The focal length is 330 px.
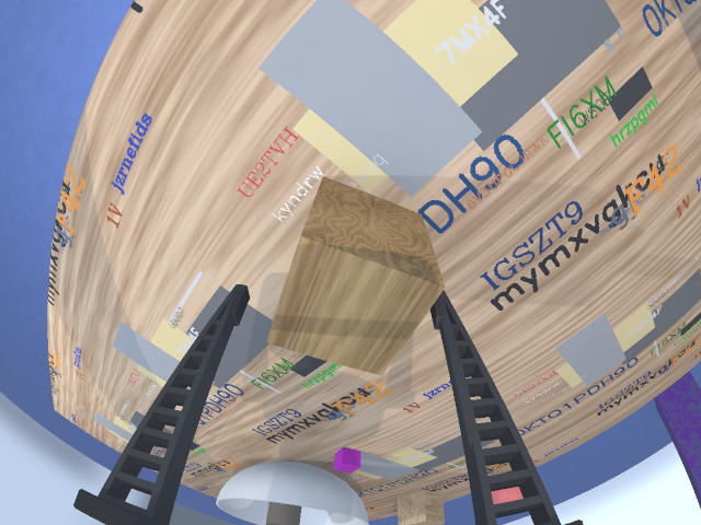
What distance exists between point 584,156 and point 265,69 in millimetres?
151

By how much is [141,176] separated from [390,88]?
0.422ft

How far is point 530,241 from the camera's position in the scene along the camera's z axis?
15.5 cm

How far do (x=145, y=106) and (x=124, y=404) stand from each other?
319mm

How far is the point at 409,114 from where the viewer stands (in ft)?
0.41

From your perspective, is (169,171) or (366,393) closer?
(169,171)

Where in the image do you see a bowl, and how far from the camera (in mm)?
(294, 491), 248 mm

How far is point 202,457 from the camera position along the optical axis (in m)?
0.34

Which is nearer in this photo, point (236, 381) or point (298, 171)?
point (298, 171)

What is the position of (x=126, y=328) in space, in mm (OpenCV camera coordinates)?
(-171, 50, 209)

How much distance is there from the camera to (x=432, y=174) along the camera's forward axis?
0.457 ft

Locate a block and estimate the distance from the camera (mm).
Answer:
[356, 280], 104 mm

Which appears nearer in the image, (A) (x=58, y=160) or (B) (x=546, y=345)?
(B) (x=546, y=345)

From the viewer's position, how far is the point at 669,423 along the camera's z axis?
1.15 metres

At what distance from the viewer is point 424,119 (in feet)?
0.41

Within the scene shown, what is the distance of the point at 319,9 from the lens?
103 mm

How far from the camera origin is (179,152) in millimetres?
137

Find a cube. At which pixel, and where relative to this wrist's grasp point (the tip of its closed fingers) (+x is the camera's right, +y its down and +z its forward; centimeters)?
(421, 509), offset (9.6, 31.3, 21.5)

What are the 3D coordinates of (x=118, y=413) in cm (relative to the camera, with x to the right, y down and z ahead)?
(-28.1, 18.2, 30.2)
